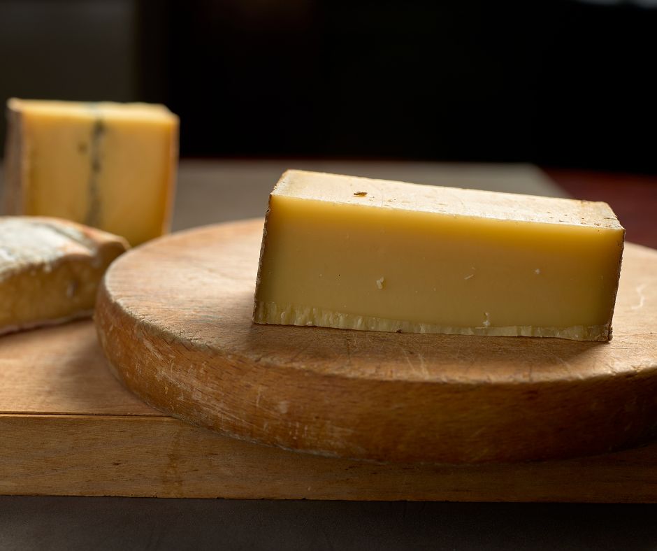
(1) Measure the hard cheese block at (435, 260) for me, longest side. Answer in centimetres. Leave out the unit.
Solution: 15.5
